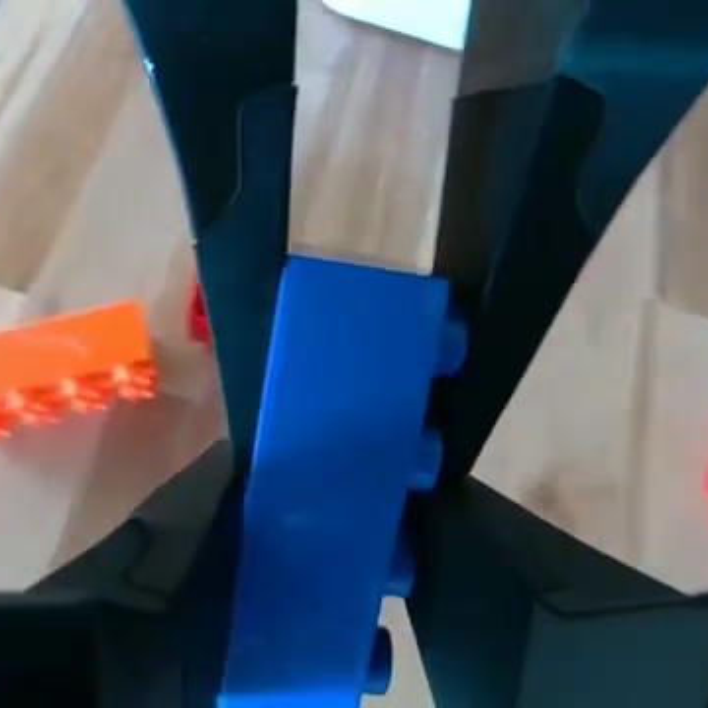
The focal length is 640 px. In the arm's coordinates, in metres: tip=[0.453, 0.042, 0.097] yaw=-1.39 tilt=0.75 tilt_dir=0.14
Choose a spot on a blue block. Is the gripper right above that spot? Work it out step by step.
Blue block: at (366, 341)
Where the gripper would land: (323, 471)
Error right in the image ≈ 0.001 m
Error up in the image ≈ 0.007 m
Image right, in the arm's axes = (cos(yaw), sin(yaw)) = (cos(-1.39), sin(-1.39)) = (0.180, -0.984)
Image up, in the arm's axes = (-sin(yaw), cos(yaw)) = (0.984, 0.180)
Move = error right · image right + error up · image up = 0.001 · (0.180, -0.984) + 0.007 · (0.984, 0.180) = (0.007, 0.000) m
New position = tip + move = (0.453, 0.042) + (0.007, 0.000) = (0.460, 0.042) m
Distance to move = √(0.007² + 0.000²) = 0.007 m
Lined up (within 0.02 m)? 0.007 < 0.02, so yes
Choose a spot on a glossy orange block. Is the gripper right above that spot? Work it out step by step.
Glossy orange block: at (44, 370)
Where the gripper would land: (323, 471)
Error right in the image ≈ -0.073 m
Error up in the image ≈ 0.046 m
Image right, in the arm's axes = (cos(yaw), sin(yaw)) = (cos(-1.39), sin(-1.39)) = (0.180, -0.984)
Image up, in the arm's axes = (-sin(yaw), cos(yaw)) = (0.984, 0.180)
Move = error right · image right + error up · image up = -0.073 · (0.180, -0.984) + 0.046 · (0.984, 0.180) = (0.032, 0.080) m
New position = tip + move = (0.453, 0.042) + (0.032, 0.080) = (0.485, 0.122) m
Distance to move = √(0.032² + 0.080²) = 0.086 m
Lined up (within 0.02 m)? 0.086 ≥ 0.02, so no
